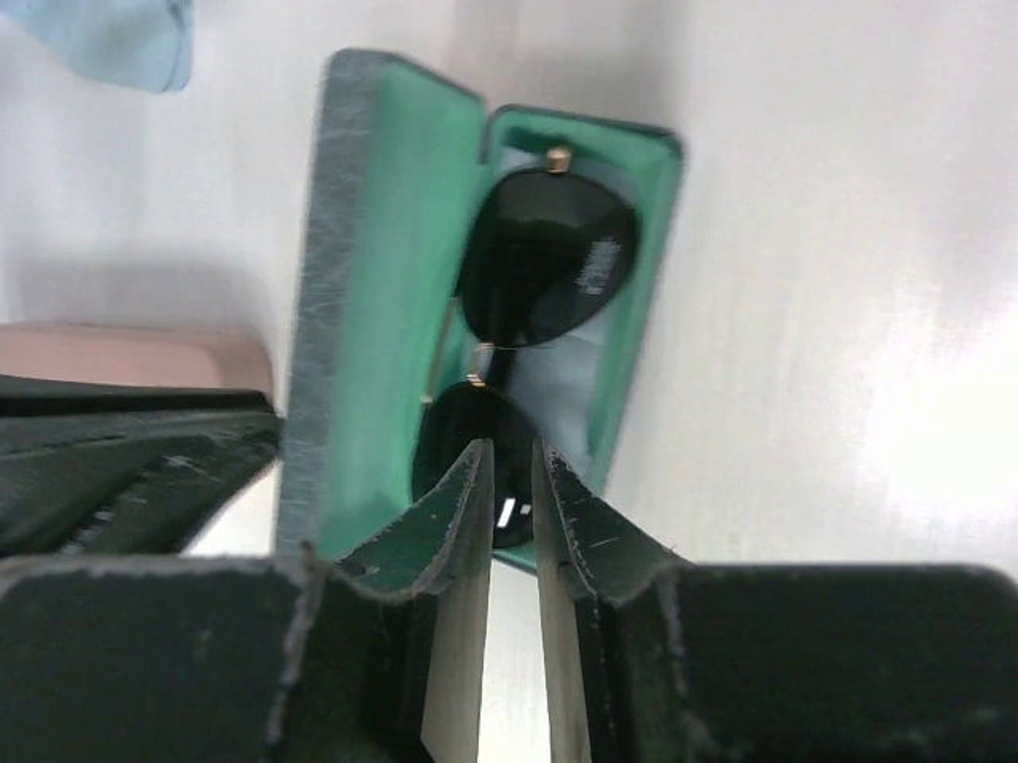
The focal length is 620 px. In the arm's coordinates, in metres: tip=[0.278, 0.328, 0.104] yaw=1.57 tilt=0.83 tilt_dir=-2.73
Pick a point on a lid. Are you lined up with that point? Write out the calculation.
Lid: at (358, 302)
Where the gripper would land if lowered vertically: (603, 402)
Gap right in the picture ≈ -0.047 m
Gap up in the picture ≈ 0.037 m
Picture right, in the arm's axes = (cos(yaw), sin(yaw)) = (cos(1.57), sin(1.57)) = (0.001, 1.000)
Picture up, in the arm's axes = (-sin(yaw), cos(yaw)) = (-1.000, 0.001)
Move = gap right × picture right + gap up × picture up = -0.047 × (0.001, 1.000) + 0.037 × (-1.000, 0.001) = (-0.037, -0.047) m
Target = tip + move = (0.278, 0.328) + (-0.037, -0.047) = (0.241, 0.281) m
Distance to move = √((-0.037)² + (-0.047)²) = 0.060 m
Lined up (within 0.02 m)? 0.060 ≥ 0.02, so no
